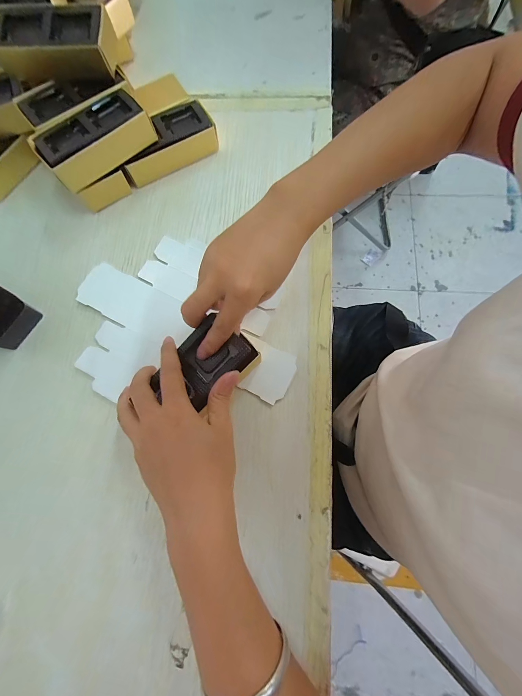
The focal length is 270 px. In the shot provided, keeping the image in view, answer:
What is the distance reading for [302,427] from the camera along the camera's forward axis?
0.26 m

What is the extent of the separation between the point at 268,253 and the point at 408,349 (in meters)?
0.28

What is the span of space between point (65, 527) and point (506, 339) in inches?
15.14

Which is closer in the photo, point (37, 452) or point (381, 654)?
point (37, 452)

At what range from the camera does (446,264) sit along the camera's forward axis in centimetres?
107.7

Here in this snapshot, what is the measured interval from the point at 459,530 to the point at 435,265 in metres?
1.16

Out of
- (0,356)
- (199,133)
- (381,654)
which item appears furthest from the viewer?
(381,654)

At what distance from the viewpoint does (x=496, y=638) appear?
0.14 meters

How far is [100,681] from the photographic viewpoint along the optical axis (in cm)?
22.1

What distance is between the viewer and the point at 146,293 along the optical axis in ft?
1.00

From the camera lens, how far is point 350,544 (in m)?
0.42

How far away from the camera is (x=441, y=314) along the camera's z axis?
102.9 centimetres

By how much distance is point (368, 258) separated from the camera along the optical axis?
110.3cm

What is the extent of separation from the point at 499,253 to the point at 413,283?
1.277ft

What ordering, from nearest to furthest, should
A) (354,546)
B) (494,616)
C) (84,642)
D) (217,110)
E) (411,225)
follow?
1. (494,616)
2. (84,642)
3. (217,110)
4. (354,546)
5. (411,225)

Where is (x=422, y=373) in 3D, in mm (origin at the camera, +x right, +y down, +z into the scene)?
(176, 27, 299)

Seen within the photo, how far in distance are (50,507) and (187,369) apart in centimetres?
18.2

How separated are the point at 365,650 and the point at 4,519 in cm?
104.6

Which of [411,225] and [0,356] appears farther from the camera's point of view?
[411,225]

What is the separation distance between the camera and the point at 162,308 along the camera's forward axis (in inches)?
11.82

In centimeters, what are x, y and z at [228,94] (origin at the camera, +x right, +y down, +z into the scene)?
(-4.5, -35.1, 37.8)

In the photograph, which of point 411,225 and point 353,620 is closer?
point 353,620

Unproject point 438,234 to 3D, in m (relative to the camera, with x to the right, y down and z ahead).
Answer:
(0.725, -0.463, 1.121)
